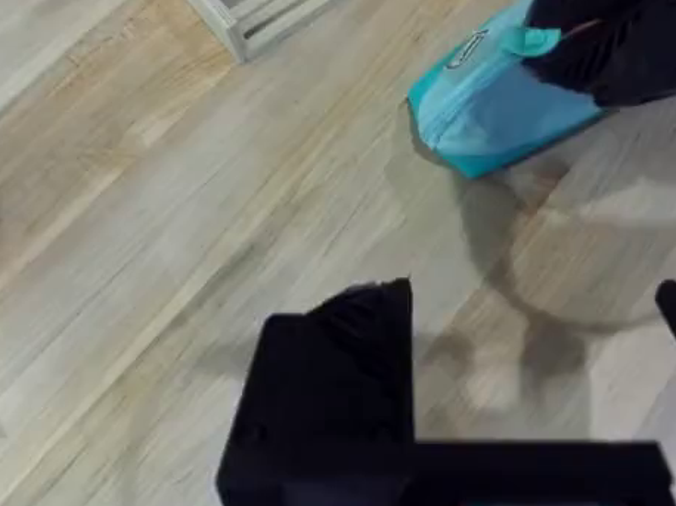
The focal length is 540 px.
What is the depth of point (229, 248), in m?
0.348
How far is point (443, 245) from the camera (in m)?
0.361
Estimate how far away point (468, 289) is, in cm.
35.6
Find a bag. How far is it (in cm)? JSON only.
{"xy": [496, 104], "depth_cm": 31.4}
